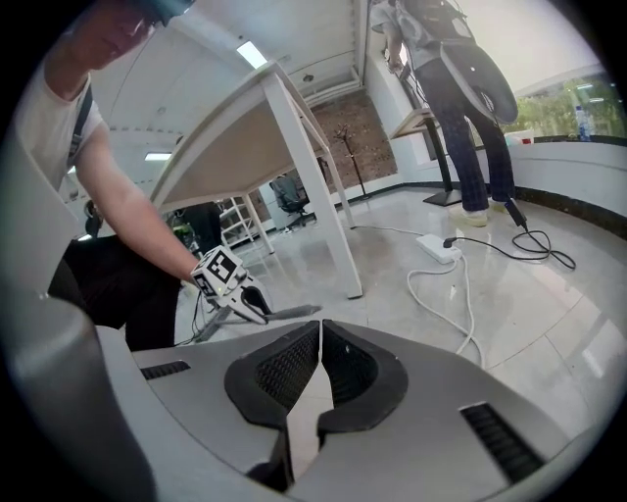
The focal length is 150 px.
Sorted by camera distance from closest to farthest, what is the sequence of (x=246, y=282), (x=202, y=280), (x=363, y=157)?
(x=202, y=280), (x=246, y=282), (x=363, y=157)

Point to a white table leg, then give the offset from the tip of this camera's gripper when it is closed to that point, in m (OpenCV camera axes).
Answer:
[323, 207], offset (0.026, -0.174, 0.302)

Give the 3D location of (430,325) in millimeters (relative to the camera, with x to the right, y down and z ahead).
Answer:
(283, 187, 294)

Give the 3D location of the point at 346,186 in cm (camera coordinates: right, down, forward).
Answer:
(65.0, -141.5, 313.4)

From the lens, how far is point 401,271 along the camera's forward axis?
0.528 meters

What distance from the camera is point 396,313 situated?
1.237ft

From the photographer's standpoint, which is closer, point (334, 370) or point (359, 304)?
point (334, 370)

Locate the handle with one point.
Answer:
(289, 313)

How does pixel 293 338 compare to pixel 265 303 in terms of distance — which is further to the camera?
pixel 265 303

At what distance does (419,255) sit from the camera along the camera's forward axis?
562 mm

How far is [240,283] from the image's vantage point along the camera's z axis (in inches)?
12.05

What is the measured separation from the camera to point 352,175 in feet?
9.957

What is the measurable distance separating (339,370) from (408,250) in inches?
27.46

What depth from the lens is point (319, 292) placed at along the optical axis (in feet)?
2.010

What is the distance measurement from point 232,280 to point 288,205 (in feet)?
7.987

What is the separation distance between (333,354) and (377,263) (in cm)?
61.7

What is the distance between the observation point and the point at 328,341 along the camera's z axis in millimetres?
94

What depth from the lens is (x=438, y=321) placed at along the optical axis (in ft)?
0.955

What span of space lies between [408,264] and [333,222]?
0.372 metres
